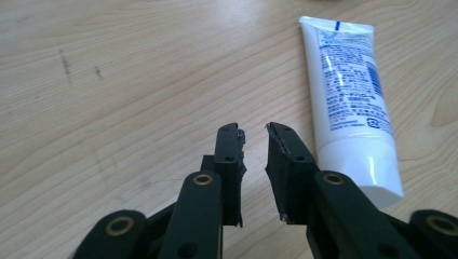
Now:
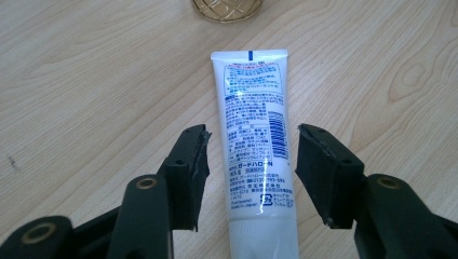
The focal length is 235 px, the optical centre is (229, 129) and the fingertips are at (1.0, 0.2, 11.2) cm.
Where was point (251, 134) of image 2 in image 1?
[351, 73]
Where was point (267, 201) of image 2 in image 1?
[374, 124]
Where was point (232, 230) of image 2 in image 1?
[333, 150]
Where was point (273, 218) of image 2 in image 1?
[383, 141]
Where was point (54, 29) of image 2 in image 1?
out of view
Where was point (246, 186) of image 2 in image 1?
[350, 110]
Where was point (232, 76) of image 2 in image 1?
[324, 34]
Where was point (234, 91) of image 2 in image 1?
[329, 42]
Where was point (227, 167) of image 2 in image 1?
[323, 98]
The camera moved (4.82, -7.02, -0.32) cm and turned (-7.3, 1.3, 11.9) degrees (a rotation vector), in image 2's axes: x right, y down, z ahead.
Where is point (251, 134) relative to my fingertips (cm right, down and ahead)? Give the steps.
Match in image 1: (351, 73)
Lens distortion: small
With the camera's turn undone = (351, 73) rotated by (7.3, -1.3, -11.9) degrees = (332, 16)
Disparity in y = 16 - 134 = -118 px
Pixels from centre = 16 - 129 = -113 px
Depth = (focal length * move down - pixels from centre * move ahead) / disparity = (235 * (-7.02) - (-113) * (-0.32)) / (-118) = (-1649.7 - 36.16) / (-118) = -1685.86 / (-118) = 14.3 cm
Right of the camera = (x - centre x) * depth / focal length = (251 - 229) * 14.3 / 235 = 1.3 cm
Down from the camera = (y - centre y) * depth / focal length = (134 - 129) * 14.3 / 235 = 0.3 cm
Offset = (right, down, depth) - fingertips = (1.3, 0.3, 14.3) - (1.0, 0.2, 11.2) = (0.3, 0.1, 3.1) cm
Between the fingers? no
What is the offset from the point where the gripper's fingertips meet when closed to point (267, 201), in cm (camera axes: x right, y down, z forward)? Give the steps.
Match in image 1: (374, 124)
Lens distortion: small
With the camera's turn undone = (374, 124) rotated by (7.3, -1.3, -11.9) degrees = (362, 65)
Disparity in y = 65 - 201 = -136 px
Pixels from centre = 65 - 129 = -64 px
Depth = (focal length * move down - pixels from centre * move ahead) / disparity = (235 * (-7.02) - (-64) * (-0.32)) / (-136) = (-1649.7 - 20.48) / (-136) = -1670.18 / (-136) = 12.3 cm
Right of the camera = (x - centre x) * depth / focal length = (267 - 229) * 12.3 / 235 = 2.0 cm
Down from the camera = (y - centre y) * depth / focal length = (201 - 129) * 12.3 / 235 = 3.8 cm
Offset = (right, down, depth) - fingertips = (2.0, 3.8, 12.3) - (1.0, 0.2, 11.2) = (1.0, 3.6, 1.1) cm
Between the fingers? no
